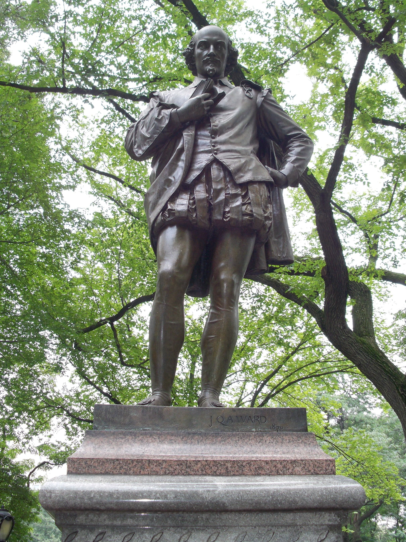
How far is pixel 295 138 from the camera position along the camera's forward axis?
3.44 metres

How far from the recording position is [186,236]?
2.93 m

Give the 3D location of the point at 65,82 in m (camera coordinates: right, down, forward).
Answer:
(-2.66, -3.65, 9.45)

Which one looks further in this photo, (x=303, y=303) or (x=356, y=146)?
(x=356, y=146)

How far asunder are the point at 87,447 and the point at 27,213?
876cm

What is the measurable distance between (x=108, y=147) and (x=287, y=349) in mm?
7049

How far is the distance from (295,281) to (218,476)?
7.90m

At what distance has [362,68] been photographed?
7.79 m

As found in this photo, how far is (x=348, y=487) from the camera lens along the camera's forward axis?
2.07 metres

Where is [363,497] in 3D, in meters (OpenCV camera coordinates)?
(0.69, 0.97, 2.09)

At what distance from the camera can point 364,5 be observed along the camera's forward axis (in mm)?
7996

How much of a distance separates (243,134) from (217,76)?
2.03ft

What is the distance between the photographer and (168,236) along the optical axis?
294cm

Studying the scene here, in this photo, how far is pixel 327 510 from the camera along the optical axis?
2.06 m

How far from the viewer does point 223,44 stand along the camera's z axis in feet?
11.5

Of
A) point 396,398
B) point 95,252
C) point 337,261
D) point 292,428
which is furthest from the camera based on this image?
point 95,252

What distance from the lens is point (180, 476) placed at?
6.84 feet

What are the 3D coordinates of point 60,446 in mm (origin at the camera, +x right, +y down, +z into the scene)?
(-3578, 4383, 12234)

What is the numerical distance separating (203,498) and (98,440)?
0.59m

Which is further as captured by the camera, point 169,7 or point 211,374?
point 169,7

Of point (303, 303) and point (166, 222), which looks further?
point (303, 303)

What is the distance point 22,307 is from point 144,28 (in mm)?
6276

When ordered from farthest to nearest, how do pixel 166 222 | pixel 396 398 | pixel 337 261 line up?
1. pixel 337 261
2. pixel 396 398
3. pixel 166 222
